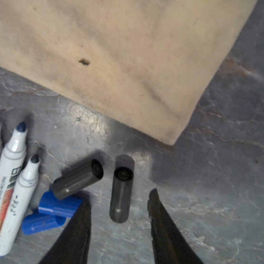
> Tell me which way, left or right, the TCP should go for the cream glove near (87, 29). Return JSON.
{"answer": "left"}
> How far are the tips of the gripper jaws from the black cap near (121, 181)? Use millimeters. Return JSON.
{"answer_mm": 14}
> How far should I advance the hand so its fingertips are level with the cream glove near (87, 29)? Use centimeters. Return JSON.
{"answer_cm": 2.0}
